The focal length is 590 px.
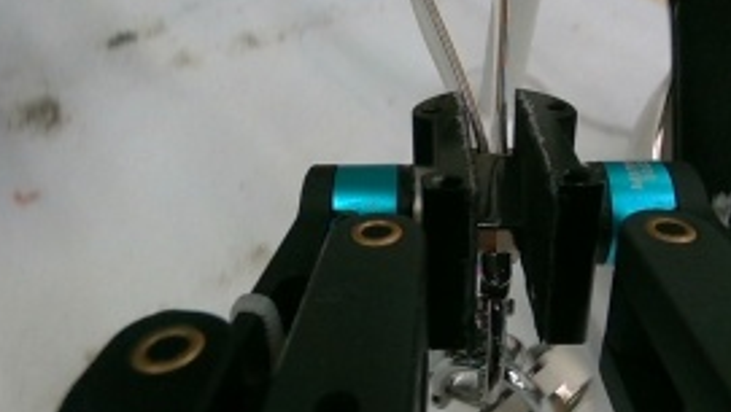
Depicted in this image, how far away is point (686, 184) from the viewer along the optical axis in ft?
0.276

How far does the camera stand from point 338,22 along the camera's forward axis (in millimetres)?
353

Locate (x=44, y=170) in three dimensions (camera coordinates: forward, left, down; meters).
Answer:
(0.289, 0.146, -0.017)

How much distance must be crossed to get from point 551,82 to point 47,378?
26.3 centimetres

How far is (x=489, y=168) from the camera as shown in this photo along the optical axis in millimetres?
115

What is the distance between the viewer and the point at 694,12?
0.514 ft

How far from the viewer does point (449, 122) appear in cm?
11.2

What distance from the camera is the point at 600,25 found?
0.341 meters

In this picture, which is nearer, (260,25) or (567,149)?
(567,149)

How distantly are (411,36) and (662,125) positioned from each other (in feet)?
0.663

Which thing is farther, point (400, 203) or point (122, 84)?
point (122, 84)

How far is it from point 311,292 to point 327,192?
3.1 centimetres

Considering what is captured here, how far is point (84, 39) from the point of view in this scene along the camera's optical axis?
0.353 meters

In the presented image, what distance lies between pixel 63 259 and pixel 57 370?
0.049m

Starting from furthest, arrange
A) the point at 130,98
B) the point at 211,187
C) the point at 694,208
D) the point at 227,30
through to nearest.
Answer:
the point at 227,30 > the point at 130,98 > the point at 211,187 > the point at 694,208

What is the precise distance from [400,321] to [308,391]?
0.012 metres

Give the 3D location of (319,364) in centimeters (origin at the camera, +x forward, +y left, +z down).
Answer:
(5.6, 0.4, 1.5)

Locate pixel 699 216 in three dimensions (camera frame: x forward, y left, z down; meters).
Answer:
(0.081, -0.049, 0.002)

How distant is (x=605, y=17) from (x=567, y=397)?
0.247 meters

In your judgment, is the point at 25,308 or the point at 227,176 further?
the point at 227,176

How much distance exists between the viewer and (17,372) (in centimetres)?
22.8

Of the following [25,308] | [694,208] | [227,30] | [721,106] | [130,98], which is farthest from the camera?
[227,30]

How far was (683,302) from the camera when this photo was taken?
0.191ft
